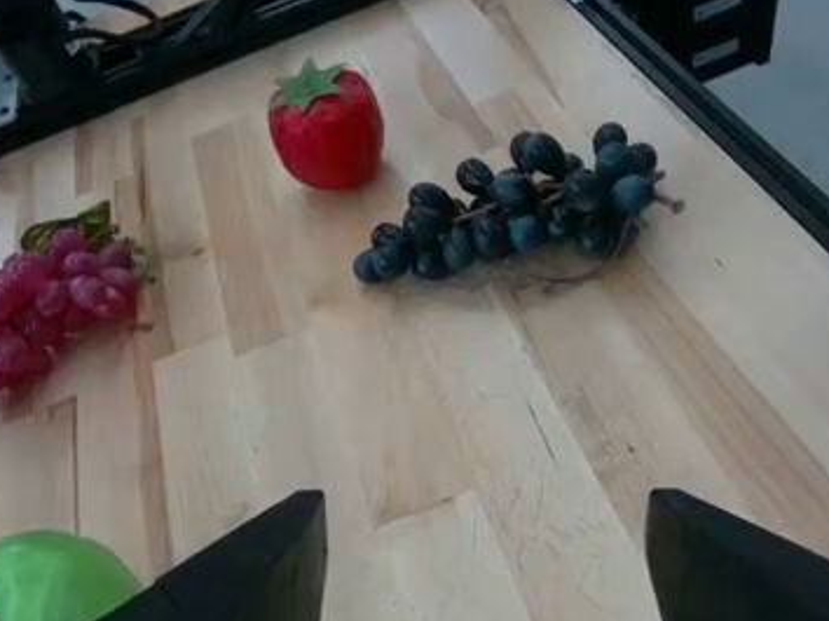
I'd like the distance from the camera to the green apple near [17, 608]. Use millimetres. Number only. 248
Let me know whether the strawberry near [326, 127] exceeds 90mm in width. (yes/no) No.
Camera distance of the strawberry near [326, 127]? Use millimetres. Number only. 406
